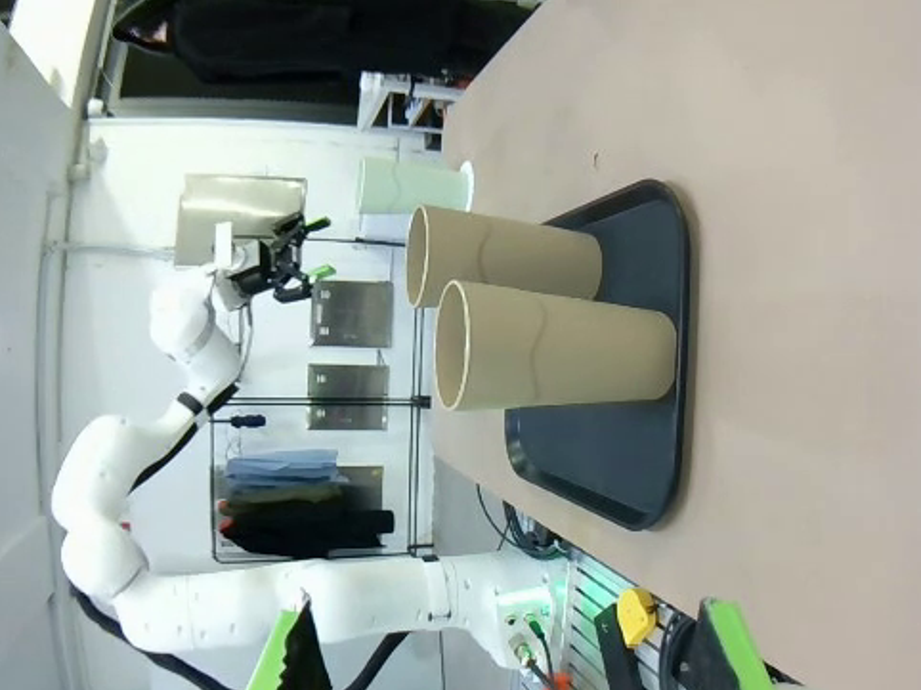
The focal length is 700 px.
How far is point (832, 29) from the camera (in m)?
0.312
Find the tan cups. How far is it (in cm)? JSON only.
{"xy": [545, 352], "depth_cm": 43.6}
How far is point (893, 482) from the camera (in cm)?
29.8
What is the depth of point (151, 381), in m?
4.012
